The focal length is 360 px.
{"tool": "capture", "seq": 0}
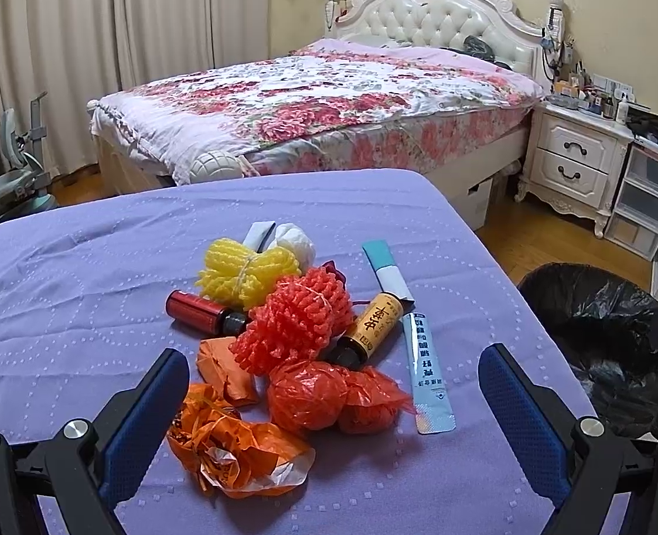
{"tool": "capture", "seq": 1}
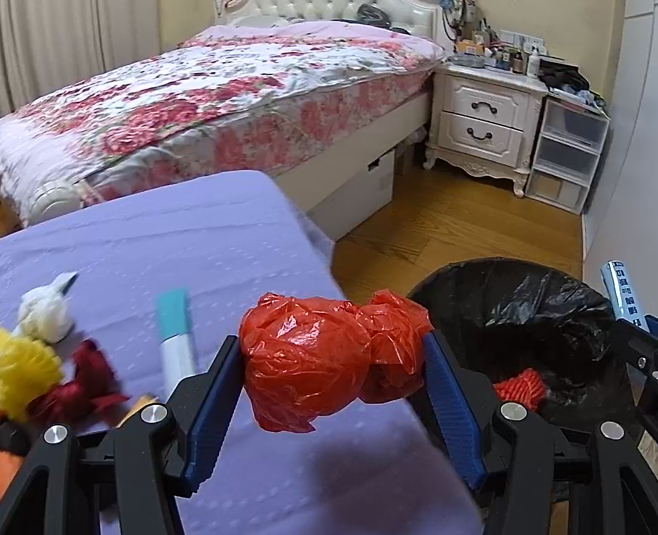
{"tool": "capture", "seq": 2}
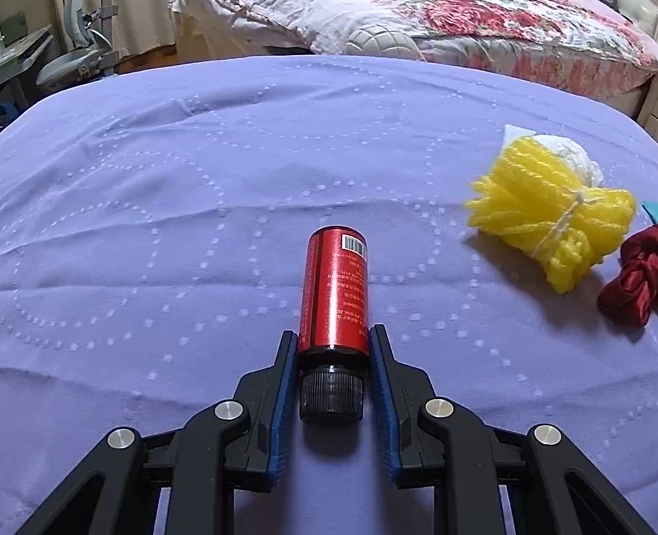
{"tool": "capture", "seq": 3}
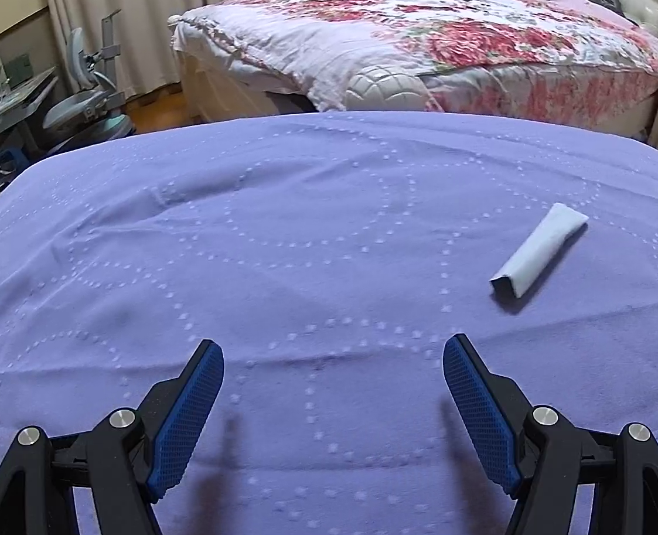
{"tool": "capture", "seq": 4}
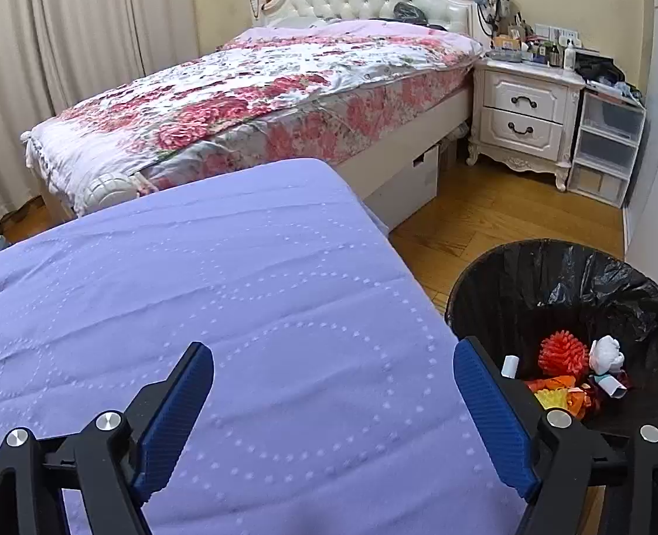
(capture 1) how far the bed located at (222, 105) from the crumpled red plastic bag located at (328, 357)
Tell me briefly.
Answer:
It's about 71.3 cm.
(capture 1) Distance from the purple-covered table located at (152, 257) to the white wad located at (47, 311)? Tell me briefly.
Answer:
Looks like 10.3 cm.
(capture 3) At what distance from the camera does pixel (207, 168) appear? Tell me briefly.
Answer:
It's roughly 24.2 cm from the lens.
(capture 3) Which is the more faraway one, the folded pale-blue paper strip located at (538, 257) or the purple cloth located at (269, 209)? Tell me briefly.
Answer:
That would be the purple cloth.
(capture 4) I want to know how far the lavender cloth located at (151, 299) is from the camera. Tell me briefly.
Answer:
Roughly 25.1 cm.
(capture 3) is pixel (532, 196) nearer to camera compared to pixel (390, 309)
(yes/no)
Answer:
no
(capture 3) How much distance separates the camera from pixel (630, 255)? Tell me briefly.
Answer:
It's 15.7 cm away.
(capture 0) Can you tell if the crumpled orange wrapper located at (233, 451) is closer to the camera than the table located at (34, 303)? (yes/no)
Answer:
yes
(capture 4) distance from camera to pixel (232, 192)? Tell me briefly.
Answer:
Estimated at 36.6 cm.
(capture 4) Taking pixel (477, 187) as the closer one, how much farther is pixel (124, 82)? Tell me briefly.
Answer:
My estimate is 70.1 cm.
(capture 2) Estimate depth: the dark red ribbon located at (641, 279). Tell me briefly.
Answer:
12.2 cm from the camera.
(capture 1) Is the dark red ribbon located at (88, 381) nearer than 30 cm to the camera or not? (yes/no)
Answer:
yes
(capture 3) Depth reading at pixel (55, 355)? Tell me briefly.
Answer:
Looks like 14.6 cm.
